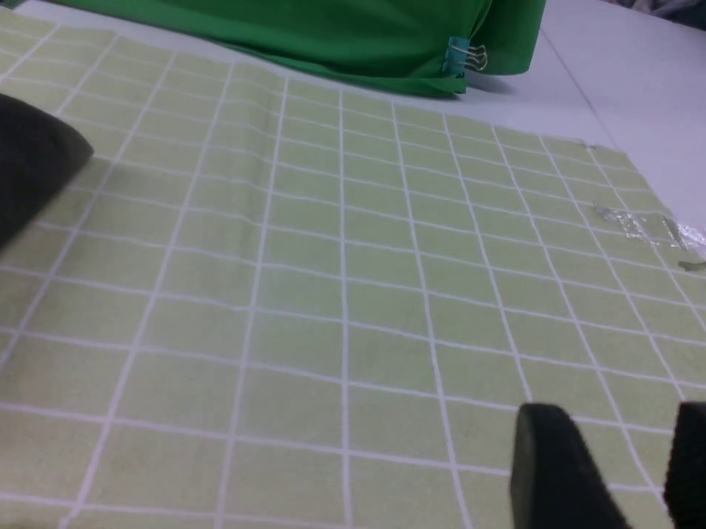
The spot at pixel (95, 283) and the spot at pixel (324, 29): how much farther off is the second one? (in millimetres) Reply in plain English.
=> About 303 millimeters.
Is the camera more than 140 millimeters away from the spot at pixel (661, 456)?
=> yes
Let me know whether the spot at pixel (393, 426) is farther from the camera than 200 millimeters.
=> yes
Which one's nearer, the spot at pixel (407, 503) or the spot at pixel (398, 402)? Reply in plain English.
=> The spot at pixel (407, 503) is closest.
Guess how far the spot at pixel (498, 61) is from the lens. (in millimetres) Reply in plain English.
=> Roughly 704 millimeters.
